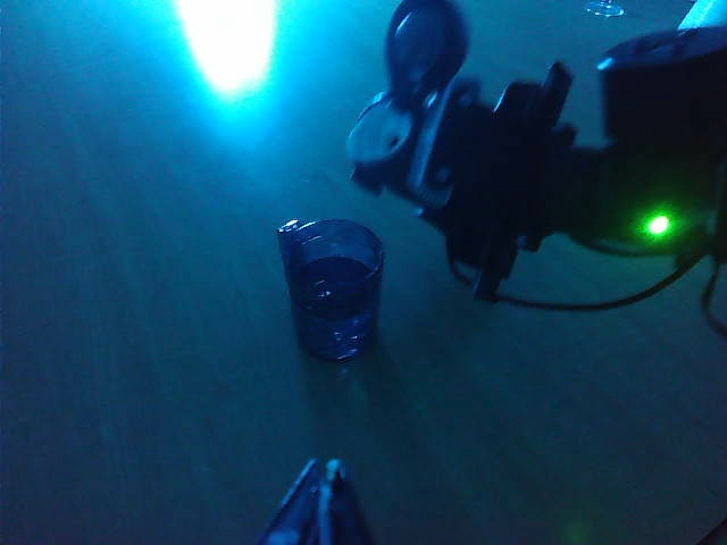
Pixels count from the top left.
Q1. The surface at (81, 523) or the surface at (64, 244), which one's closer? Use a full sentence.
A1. Between the surface at (81, 523) and the surface at (64, 244), the nearer to the camera turns out to be the surface at (81, 523).

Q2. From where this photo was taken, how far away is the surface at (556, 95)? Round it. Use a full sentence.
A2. Along the camera's viewing axis, the surface at (556, 95) is 36 cm out.

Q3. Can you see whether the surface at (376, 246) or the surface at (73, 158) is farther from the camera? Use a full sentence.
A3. Given the surface at (376, 246) and the surface at (73, 158), the farther one from the lens is the surface at (73, 158).

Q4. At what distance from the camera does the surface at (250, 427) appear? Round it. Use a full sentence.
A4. Along the camera's viewing axis, the surface at (250, 427) is 41 cm out.

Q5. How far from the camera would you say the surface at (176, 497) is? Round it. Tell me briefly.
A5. The surface at (176, 497) is at a depth of 37 cm.

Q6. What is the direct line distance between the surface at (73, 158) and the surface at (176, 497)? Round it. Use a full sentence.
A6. The surface at (73, 158) and the surface at (176, 497) are 48 cm apart.

